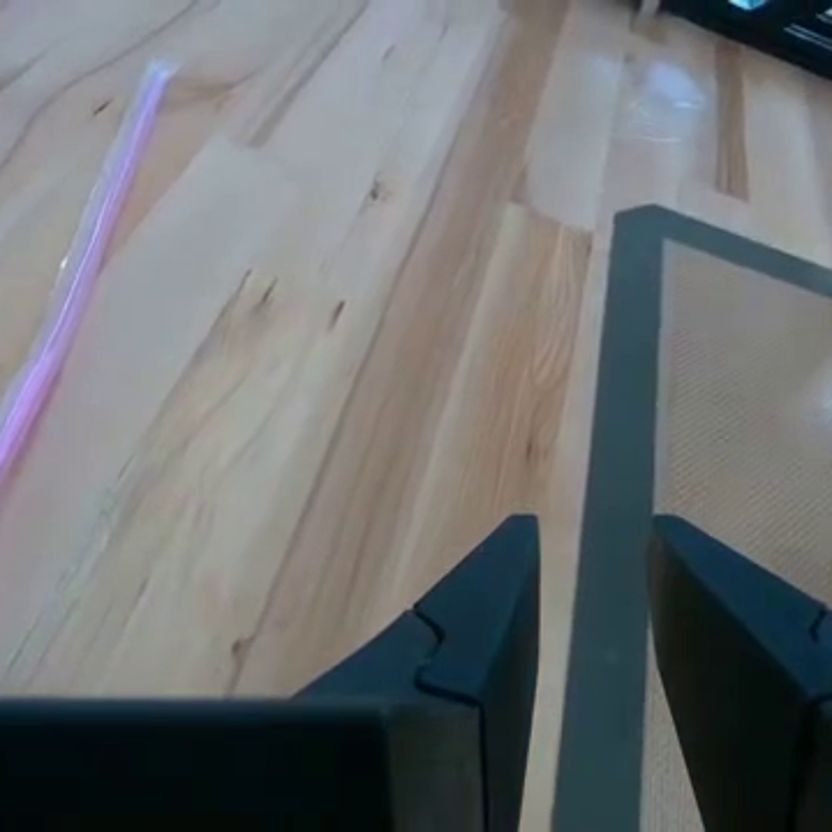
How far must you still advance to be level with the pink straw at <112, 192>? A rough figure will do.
about 0.21 meters
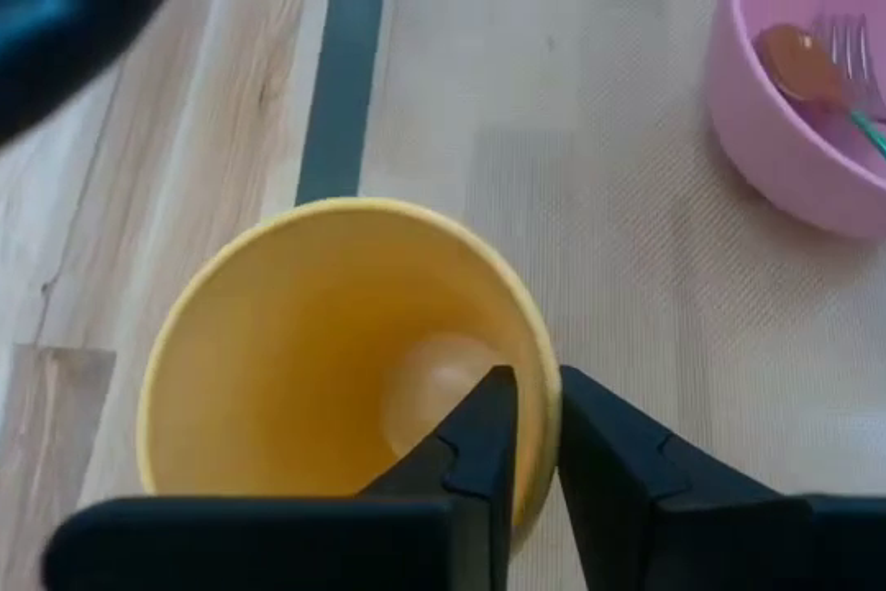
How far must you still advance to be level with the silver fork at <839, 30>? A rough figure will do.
about 0.18 meters
